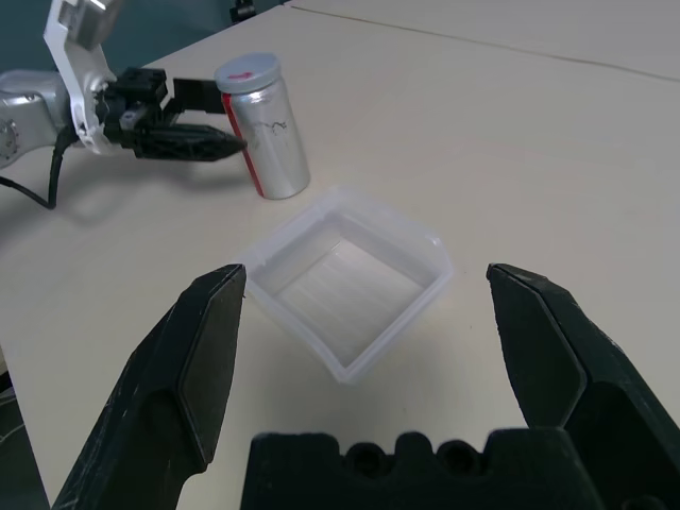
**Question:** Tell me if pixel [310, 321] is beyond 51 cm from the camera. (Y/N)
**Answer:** N

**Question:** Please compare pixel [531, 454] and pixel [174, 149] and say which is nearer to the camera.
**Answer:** pixel [531, 454]

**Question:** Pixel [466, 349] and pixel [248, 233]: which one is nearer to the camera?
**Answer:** pixel [466, 349]

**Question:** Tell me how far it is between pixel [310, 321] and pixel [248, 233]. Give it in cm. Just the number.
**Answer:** 11.4

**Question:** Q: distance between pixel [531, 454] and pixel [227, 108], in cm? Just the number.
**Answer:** 33.0

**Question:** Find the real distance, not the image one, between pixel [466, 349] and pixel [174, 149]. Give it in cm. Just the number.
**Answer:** 25.5

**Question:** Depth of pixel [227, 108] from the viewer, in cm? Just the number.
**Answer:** 33.3

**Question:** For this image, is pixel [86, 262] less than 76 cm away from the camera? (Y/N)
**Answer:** Y

